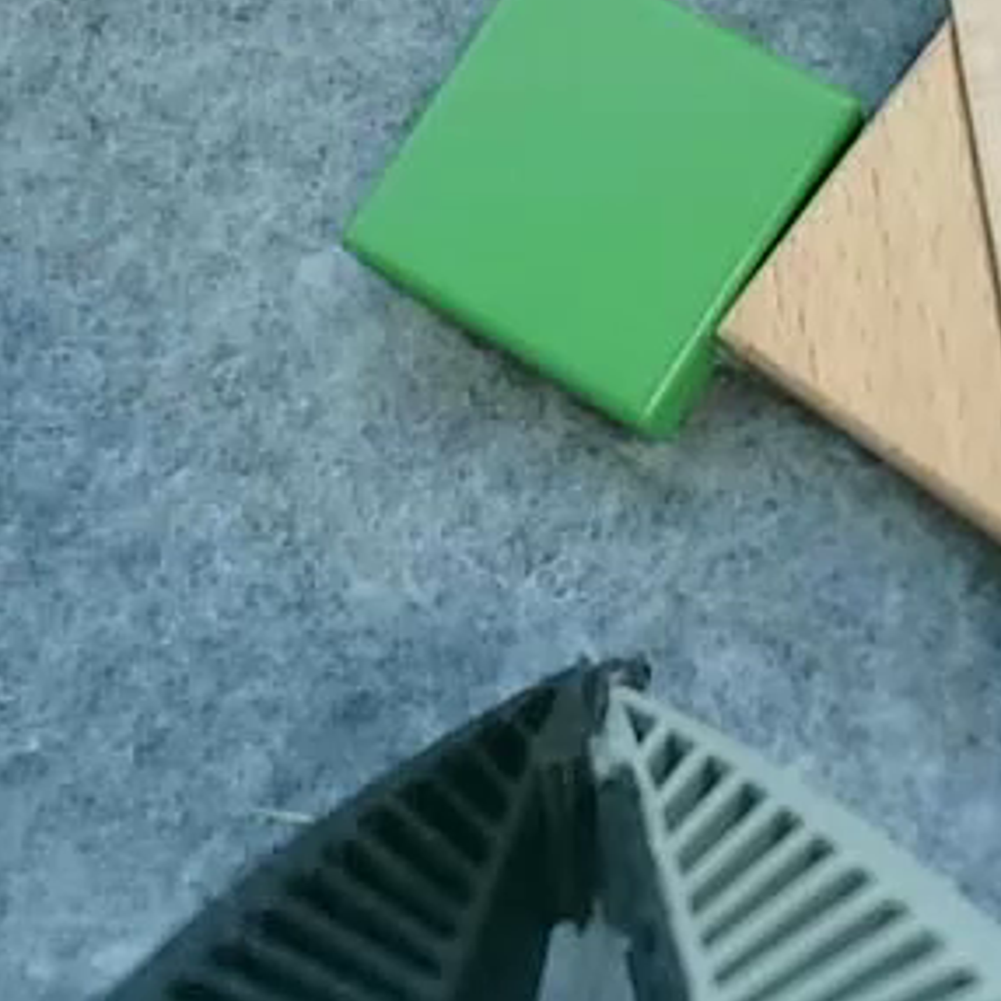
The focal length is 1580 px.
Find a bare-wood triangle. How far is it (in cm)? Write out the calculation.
Location: (911, 306)
Opposite edges: (724, 342), (996, 296)
Apparent size = sqrt((996 - 724)^2 + (342 - 296)^2) = 276 px
Real size ≈ 2.4 cm
Distance = focal length * real size / apparent size = 1580 * 2.4 / 276 = 13.7 cm
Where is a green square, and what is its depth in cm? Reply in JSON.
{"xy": [614, 180], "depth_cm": 14.5}
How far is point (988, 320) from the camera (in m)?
0.136
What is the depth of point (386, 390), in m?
0.160
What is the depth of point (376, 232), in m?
0.150
